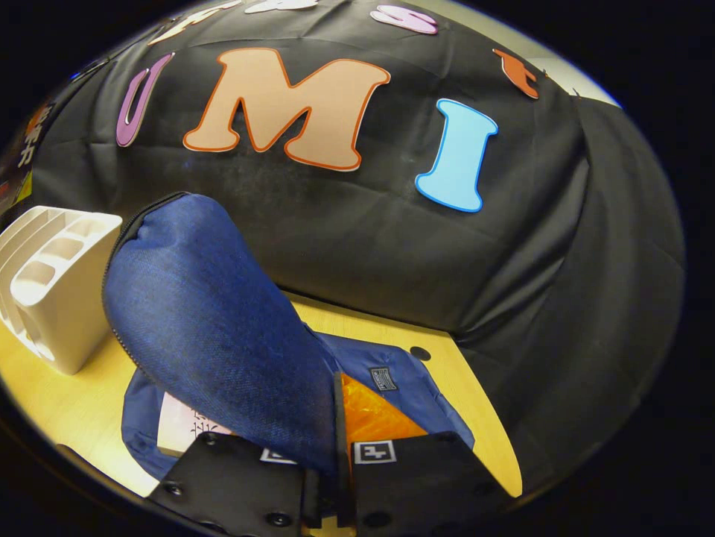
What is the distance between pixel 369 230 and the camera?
1.616 ft

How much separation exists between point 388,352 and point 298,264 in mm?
286

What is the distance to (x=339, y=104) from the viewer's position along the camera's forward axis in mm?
359

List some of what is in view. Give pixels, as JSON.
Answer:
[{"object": "worktop", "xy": [70, 402]}]

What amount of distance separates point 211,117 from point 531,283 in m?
0.923

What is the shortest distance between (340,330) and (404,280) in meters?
0.195

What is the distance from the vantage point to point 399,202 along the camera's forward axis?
473 mm

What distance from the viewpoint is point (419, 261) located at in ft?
1.749

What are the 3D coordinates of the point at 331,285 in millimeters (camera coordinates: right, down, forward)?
(-60, 44, 542)

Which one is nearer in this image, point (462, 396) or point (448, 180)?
point (462, 396)

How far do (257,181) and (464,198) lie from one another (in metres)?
0.441

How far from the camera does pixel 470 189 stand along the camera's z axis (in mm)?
468

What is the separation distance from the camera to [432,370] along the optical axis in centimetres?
44.6

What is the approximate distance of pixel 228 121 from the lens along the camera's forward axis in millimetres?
328

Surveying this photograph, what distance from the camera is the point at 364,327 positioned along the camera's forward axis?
53.7 cm

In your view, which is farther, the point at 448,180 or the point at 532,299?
the point at 532,299

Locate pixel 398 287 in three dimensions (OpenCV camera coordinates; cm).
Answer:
(9.9, 5.1, 56.0)
